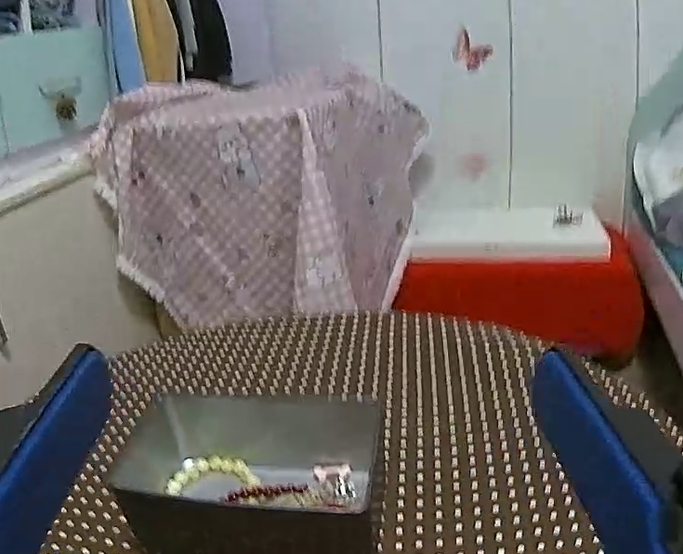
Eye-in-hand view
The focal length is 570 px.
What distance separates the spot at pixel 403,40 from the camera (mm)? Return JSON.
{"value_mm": 1586}

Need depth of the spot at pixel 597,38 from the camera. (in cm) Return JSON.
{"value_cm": 144.7}

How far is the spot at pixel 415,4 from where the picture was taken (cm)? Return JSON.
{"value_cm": 153.0}

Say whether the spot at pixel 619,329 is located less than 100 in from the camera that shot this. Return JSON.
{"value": true}

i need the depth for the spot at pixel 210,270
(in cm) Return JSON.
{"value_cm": 118.6}

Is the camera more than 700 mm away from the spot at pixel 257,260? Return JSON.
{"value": true}

